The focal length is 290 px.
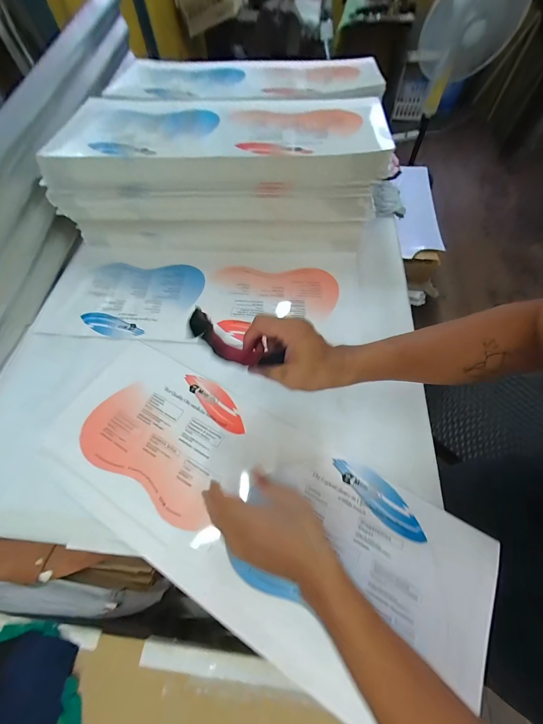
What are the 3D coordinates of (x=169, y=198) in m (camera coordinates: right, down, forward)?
(-0.222, -0.356, 0.622)

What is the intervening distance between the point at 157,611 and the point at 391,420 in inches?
20.62

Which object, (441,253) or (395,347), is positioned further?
(441,253)

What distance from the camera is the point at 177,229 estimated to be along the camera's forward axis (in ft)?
2.26

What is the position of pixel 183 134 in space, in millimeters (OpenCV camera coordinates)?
(-194, -500, 630)

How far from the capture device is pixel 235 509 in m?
0.32

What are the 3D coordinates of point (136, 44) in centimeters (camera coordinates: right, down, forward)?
(-53.9, -126.8, 114.1)

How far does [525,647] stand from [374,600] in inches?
10.78

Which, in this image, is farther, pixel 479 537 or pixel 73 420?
pixel 73 420

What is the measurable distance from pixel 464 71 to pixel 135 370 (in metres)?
2.37

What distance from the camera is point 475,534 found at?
0.40 m

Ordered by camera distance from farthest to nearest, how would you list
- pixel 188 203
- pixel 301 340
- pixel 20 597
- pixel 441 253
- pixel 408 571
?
pixel 441 253 → pixel 188 203 → pixel 20 597 → pixel 408 571 → pixel 301 340

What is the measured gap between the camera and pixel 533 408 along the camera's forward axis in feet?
2.75

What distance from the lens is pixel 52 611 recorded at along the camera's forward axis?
44.3 cm

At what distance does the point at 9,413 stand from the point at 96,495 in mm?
250

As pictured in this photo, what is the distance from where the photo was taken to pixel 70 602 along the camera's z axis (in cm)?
45.2

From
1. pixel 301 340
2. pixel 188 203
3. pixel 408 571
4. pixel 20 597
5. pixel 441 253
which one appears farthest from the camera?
pixel 441 253

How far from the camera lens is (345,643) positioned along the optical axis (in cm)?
24.1

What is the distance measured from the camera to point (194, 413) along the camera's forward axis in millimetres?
516

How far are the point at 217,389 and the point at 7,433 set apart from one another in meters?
0.38

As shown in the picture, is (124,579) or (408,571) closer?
(408,571)

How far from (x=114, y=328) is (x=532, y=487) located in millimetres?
1079

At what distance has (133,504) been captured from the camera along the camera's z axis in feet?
1.47
